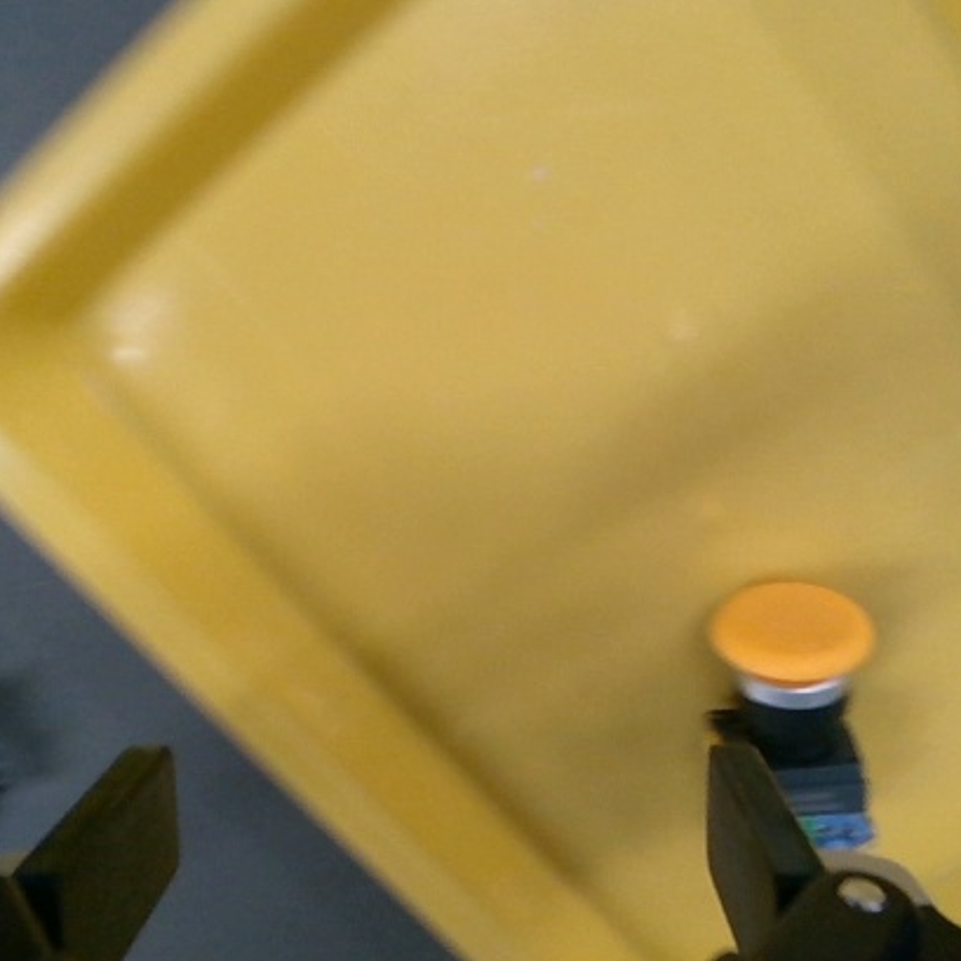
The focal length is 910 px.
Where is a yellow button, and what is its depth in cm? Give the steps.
Pixel: (783, 630)
Opposite edges: (710, 634), (872, 634)
Size in the image = 872 - 710 = 162 px
True size ~ 3.9 cm
Depth = focal length * true size / size in the image = 910 * 3.9 / 162 = 21.9 cm
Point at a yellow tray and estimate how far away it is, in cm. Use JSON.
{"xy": [532, 271], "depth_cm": 22.6}
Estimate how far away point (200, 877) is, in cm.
30.0
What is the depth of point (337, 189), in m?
0.222
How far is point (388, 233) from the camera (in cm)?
22.5
